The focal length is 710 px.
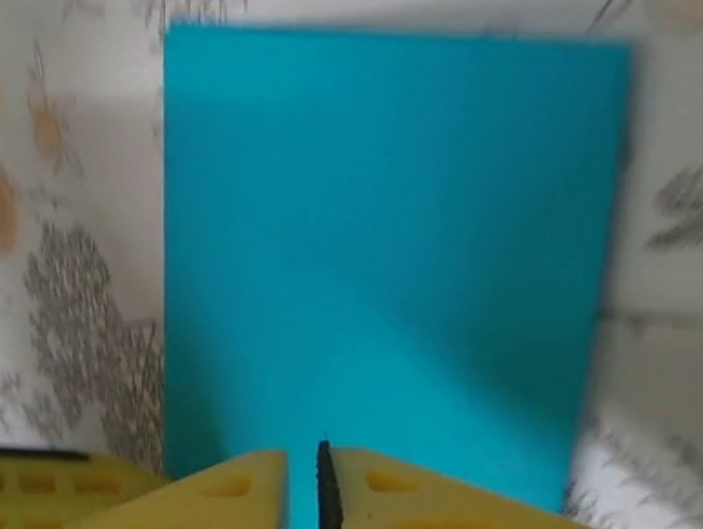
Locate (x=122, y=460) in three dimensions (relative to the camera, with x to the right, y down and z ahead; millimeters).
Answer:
(-55, 47, 169)

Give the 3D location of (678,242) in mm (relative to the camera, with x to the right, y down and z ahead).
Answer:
(41, -3, 92)

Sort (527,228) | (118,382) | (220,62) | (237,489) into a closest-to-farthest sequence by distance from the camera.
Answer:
(237,489), (527,228), (220,62), (118,382)

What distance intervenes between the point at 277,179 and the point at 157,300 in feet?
0.165

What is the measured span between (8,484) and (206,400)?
0.044 meters

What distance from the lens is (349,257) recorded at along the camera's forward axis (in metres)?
0.124

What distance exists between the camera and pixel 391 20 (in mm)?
110

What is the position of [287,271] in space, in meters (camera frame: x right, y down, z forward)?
(-0.012, 0.001, 0.134)

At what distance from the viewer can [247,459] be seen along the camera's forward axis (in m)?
0.086

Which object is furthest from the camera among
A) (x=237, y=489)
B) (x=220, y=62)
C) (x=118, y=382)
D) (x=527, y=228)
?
(x=118, y=382)

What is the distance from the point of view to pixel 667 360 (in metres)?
0.096

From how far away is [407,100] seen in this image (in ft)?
0.363

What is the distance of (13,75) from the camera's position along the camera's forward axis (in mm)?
183

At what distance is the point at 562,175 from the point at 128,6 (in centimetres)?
10.2

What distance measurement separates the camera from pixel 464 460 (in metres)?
0.118

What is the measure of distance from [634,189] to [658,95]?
12 millimetres

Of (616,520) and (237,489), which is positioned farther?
(616,520)

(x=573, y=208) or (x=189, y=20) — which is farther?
(x=189, y=20)

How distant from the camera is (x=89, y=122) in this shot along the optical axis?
166mm

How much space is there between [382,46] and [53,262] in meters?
0.121

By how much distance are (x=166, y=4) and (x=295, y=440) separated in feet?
0.303

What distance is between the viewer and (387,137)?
0.114 meters
